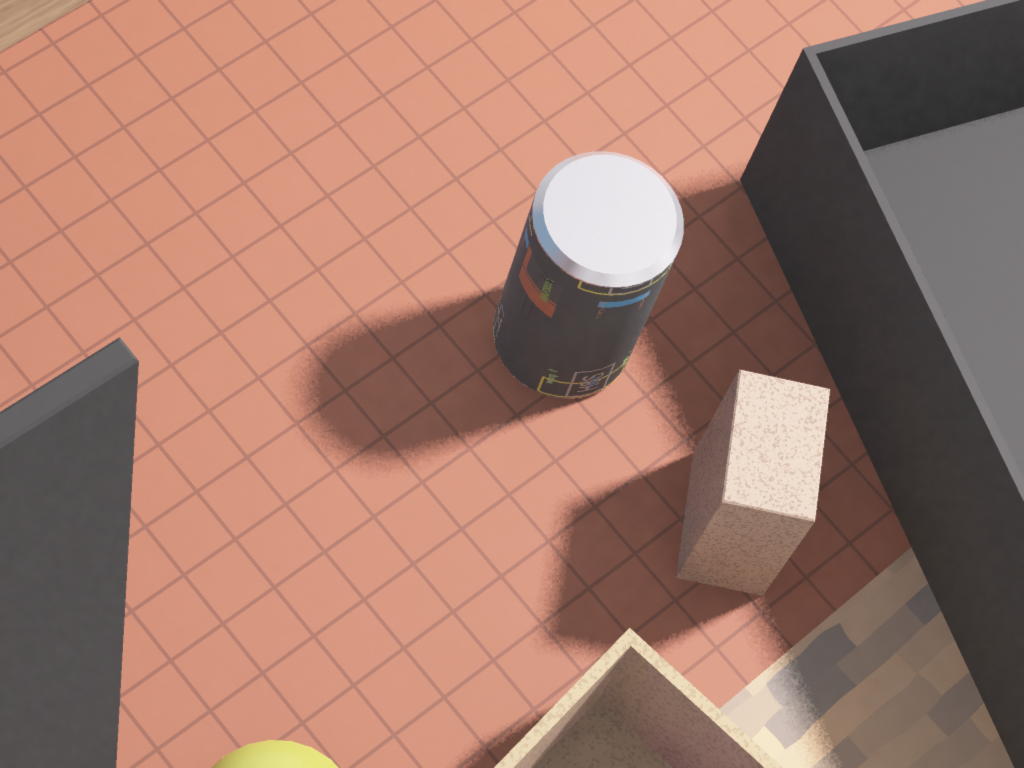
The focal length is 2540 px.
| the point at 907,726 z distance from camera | 114 centimeters |
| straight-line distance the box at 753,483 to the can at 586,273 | 11 centimeters |
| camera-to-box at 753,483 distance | 107 centimeters |
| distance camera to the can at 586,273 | 107 centimeters |
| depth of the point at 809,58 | 113 centimeters |
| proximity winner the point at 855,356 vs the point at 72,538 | the point at 72,538 |
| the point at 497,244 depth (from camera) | 121 centimeters |
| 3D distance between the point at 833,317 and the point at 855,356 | 2 centimeters |
